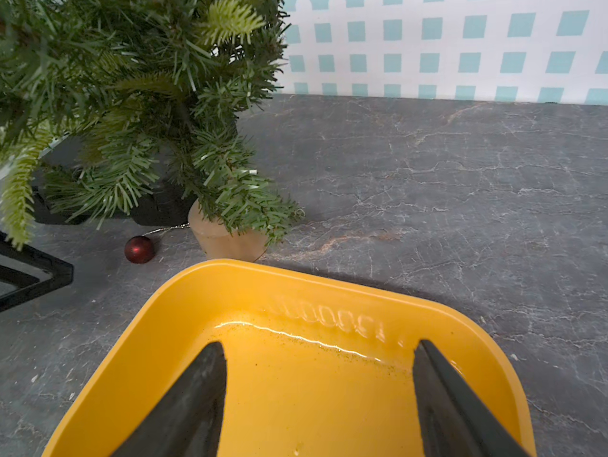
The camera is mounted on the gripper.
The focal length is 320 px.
Query: Check whether the tiny dark red bauble sits less than 0.2 m away from the jaw tips. True or false?
Result: false
Query: how far is the yellow tub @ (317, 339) away from the gripper tips
Result: 0.179 m
